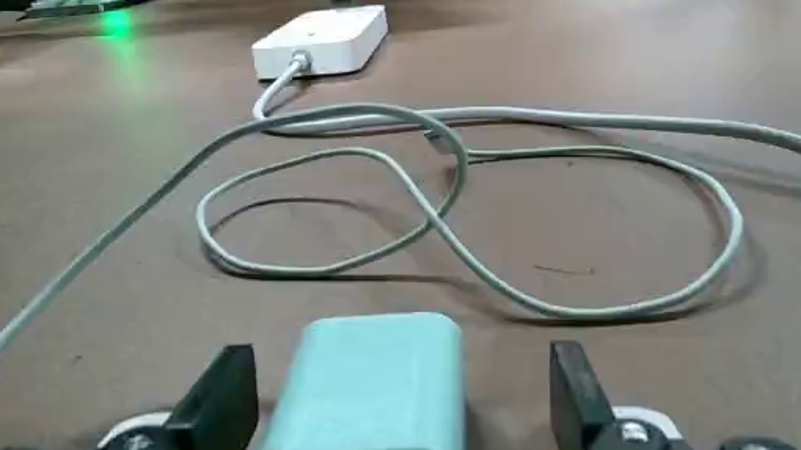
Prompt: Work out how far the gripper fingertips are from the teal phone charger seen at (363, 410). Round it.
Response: The teal phone charger seen at (363, 410) is 3cm away.

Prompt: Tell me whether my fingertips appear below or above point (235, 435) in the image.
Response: In the image, the fingertips are above point (235, 435).

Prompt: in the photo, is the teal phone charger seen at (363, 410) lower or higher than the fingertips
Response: The teal phone charger seen at (363, 410) is lower in the photo.

